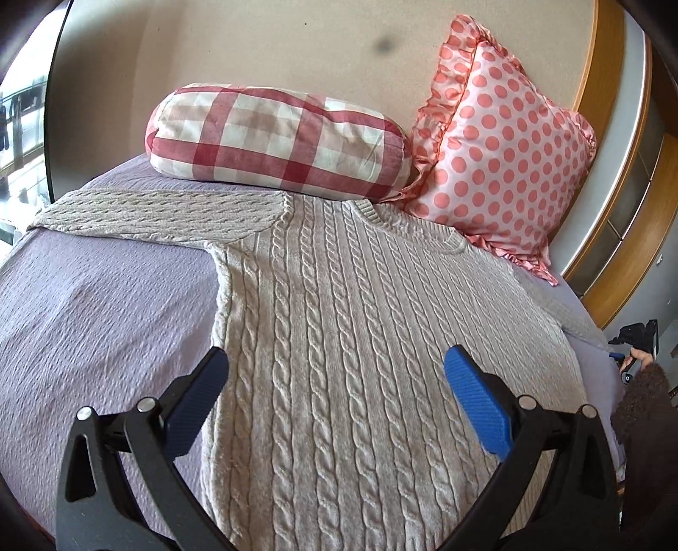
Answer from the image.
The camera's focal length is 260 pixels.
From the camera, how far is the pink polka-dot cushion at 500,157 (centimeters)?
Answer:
35.6 cm
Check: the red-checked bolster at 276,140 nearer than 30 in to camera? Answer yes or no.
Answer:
yes
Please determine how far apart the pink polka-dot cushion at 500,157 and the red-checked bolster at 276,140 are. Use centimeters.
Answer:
37.3 cm
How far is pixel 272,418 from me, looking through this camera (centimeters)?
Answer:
13.6 cm
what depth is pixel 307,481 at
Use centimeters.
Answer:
11.1 cm
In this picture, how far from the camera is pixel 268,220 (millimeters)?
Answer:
286 mm
